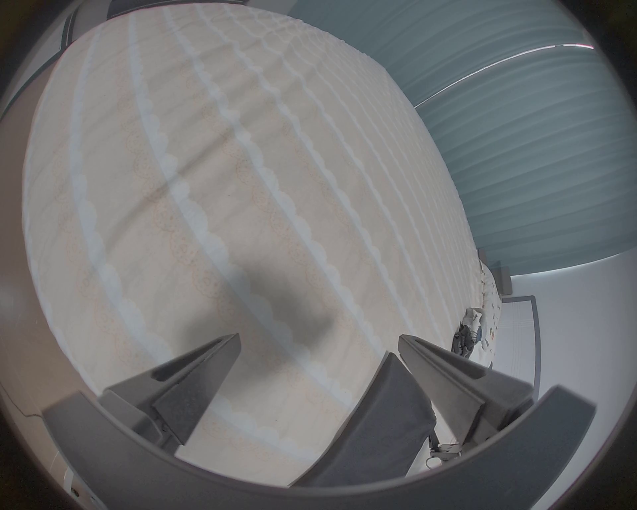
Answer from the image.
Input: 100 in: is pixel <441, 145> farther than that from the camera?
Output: no
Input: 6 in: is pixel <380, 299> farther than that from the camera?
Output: yes
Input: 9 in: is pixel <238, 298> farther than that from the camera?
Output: no
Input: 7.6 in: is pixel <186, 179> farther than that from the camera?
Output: no
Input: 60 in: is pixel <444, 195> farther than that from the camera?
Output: no
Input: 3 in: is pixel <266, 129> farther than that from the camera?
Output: yes
